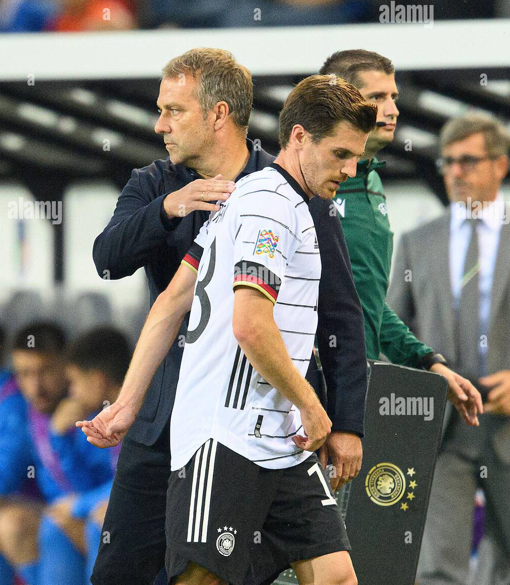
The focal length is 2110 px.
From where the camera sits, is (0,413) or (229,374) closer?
(229,374)

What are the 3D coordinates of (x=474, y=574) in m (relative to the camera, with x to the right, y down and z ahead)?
(0.81, 1.04, 7.80)

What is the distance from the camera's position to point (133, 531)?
4.94 meters

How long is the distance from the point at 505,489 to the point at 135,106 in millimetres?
2424

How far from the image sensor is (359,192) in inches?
225

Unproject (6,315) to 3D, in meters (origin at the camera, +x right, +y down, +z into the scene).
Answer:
(-1.05, 0.10, 8.90)

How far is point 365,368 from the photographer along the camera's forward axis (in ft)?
15.2

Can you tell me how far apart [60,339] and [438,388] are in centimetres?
312

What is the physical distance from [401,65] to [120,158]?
124cm

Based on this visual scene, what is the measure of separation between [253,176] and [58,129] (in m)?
4.79

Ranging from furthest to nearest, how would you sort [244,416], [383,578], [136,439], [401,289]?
[401,289] > [383,578] > [136,439] > [244,416]

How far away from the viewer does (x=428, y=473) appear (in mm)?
5857

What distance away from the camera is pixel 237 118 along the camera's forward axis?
4927mm

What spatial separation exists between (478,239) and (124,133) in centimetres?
181

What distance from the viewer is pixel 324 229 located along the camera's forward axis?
4.61m

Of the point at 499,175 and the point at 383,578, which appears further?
the point at 499,175

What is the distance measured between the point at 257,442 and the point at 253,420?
1.8 inches

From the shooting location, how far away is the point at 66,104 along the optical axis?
9035 mm

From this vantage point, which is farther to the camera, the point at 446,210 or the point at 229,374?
the point at 446,210

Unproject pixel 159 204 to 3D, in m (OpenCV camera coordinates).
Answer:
(-0.21, -0.19, 4.65)

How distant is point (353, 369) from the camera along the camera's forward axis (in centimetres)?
461

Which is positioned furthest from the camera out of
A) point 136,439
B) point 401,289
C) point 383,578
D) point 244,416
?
point 401,289

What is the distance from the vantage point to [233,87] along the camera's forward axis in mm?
4928
